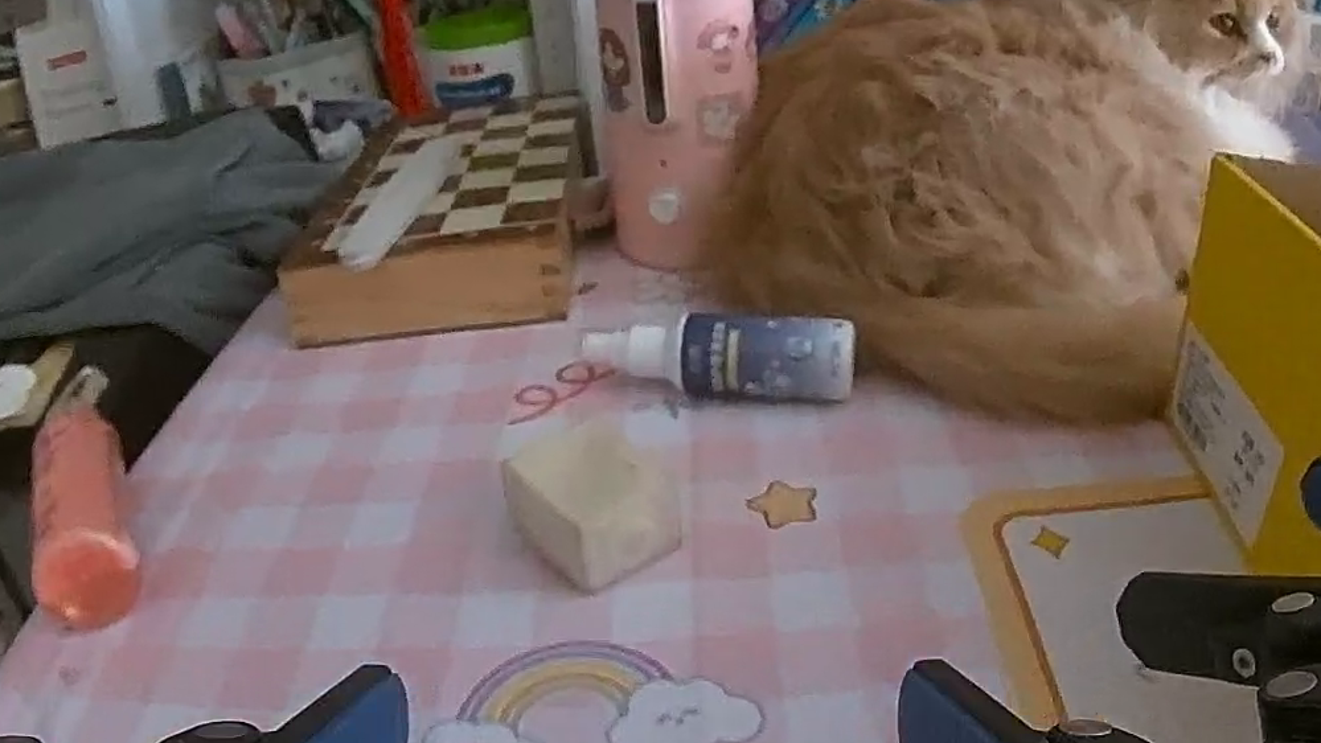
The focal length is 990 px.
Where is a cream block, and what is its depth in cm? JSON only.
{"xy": [594, 504], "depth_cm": 31.7}
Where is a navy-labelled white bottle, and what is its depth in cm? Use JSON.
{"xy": [730, 353], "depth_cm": 39.7}
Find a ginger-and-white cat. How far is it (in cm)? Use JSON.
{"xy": [984, 188], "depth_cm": 39.7}
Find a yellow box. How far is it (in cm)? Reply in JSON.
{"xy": [1300, 374], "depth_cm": 26.2}
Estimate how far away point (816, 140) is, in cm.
44.2
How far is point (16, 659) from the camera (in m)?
0.311
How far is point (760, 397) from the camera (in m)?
0.406
